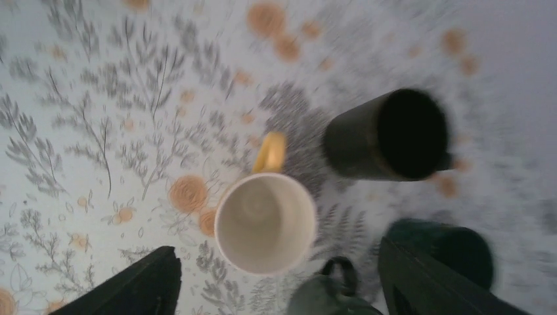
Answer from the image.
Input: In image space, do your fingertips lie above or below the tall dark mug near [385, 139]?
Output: The fingertips appear below the tall dark mug near [385, 139] in the photo.
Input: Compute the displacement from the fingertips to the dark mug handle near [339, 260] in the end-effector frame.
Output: Head 52 mm to the right, 134 mm down and 135 mm forward.
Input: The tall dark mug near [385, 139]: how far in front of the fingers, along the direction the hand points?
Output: Approx. 228 mm.
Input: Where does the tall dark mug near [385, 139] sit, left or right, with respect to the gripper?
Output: Easy: right.
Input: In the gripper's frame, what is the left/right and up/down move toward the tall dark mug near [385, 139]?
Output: In the end effector's frame, pointing the fingers straight at the tall dark mug near [385, 139] calls for a shift of 111 mm to the right and 43 mm down.
